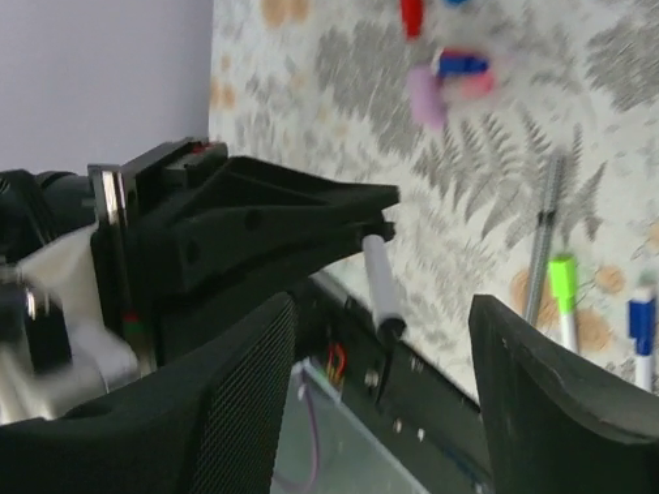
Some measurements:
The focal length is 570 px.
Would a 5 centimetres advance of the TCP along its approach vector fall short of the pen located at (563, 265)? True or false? True.
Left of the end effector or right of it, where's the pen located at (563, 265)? Right.
